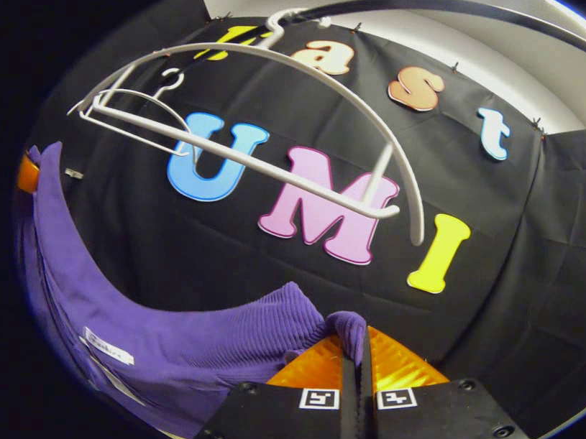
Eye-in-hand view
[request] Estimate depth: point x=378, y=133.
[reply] 62.1 cm or so.
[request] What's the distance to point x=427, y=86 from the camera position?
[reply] The camera is 60.8 cm from point x=427, y=86.
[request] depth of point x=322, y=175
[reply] Roughly 63.0 cm.
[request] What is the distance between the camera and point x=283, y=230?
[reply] Roughly 63.0 cm from the viewpoint.
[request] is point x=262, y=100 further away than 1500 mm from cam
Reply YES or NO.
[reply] NO
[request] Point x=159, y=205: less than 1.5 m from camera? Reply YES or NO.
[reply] YES
